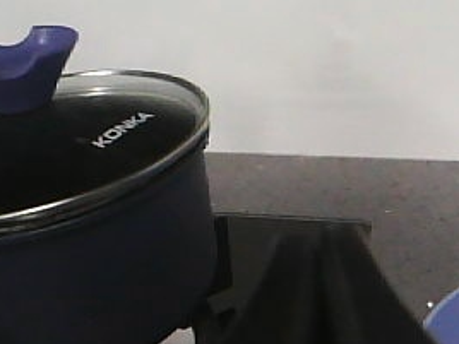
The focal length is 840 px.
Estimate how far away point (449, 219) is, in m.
0.589
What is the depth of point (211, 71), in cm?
67.8
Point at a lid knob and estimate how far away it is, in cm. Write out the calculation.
Pixel: (14, 79)
Opposite edges: (6, 45), (18, 112)
Size in the image = √((18 − 6)² + (112 − 45)²) = 68 px
Physical size ≈ 3.2 cm
Distance from the camera = focal length × physical size / size in the image = 840 × 3.2 / 68 = 39.5 cm
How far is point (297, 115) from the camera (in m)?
0.683
